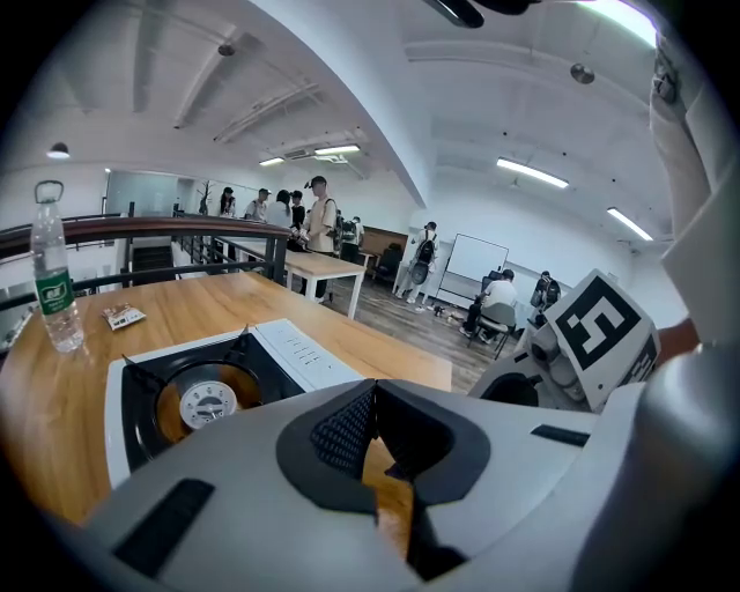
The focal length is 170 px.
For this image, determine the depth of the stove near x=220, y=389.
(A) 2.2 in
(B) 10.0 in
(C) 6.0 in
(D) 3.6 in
(C) 6.0 in
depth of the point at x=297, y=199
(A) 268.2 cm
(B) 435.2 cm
(A) 268.2 cm
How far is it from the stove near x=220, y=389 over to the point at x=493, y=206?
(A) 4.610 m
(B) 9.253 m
(A) 4.610 m
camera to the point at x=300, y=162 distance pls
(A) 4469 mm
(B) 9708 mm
(A) 4469 mm
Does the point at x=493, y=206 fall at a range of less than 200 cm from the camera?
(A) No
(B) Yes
(A) No
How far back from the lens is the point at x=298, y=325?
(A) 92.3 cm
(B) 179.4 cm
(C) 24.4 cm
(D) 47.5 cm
(D) 47.5 cm
